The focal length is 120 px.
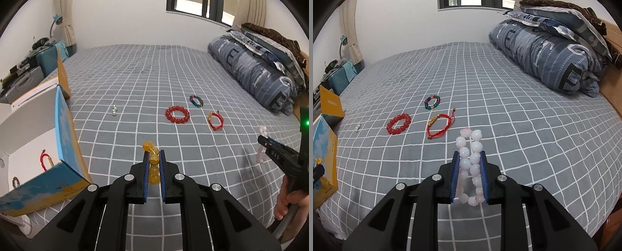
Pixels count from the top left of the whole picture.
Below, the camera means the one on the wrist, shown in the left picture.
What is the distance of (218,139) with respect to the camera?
28.3 centimetres

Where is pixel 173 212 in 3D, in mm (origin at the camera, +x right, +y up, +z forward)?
(33, -145, 162)

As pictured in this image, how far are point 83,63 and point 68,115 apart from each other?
0.73 meters

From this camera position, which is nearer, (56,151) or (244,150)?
(56,151)

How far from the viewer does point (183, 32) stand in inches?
32.79

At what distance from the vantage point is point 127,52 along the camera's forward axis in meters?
0.82

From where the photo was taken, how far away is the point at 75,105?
0.35 m

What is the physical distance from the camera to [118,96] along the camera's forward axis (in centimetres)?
39.9

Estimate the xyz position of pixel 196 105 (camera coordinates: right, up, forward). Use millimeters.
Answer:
(145, 75, 383)

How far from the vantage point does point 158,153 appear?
12.0 centimetres

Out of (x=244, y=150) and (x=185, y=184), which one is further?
(x=244, y=150)

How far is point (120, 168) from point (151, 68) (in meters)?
0.60

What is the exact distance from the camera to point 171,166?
90mm

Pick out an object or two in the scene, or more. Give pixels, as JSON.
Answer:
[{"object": "yellow bead bracelet", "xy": [154, 161]}, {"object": "red bead bracelet", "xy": [177, 115]}, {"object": "multicoloured bead bracelet", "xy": [196, 101]}, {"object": "red cord bracelet", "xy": [216, 121]}]

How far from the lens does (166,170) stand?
0.279ft

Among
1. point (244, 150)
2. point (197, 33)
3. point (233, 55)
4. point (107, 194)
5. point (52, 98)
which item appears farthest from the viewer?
point (197, 33)

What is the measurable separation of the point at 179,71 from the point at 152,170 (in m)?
0.66

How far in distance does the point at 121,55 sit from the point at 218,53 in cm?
82.2
